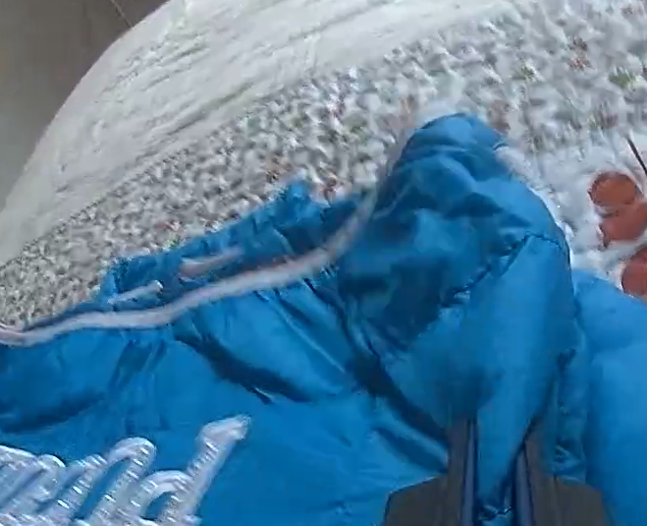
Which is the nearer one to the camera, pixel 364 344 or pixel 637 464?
pixel 637 464

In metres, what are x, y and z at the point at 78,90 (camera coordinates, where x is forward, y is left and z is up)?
(1.088, 0.500, 0.327)

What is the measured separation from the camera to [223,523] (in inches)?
6.88

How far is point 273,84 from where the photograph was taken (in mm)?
526

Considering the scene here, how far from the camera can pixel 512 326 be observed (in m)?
0.15

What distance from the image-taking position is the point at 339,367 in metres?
0.20

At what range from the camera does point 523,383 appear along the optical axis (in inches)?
5.26

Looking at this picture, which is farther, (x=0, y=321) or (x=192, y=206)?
(x=0, y=321)

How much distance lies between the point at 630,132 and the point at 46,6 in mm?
1973

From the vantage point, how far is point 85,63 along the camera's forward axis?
182.7 centimetres

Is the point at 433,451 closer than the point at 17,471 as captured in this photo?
Yes

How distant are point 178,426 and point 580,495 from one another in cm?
16.7

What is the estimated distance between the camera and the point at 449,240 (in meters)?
0.18

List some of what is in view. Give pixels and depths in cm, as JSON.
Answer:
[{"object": "jacket", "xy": [258, 397], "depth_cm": 20.9}]

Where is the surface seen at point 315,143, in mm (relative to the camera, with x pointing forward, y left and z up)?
(392, 7, 78)

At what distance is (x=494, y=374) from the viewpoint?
0.456 feet

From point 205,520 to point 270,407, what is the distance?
4.5cm

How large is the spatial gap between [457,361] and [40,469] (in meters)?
0.21
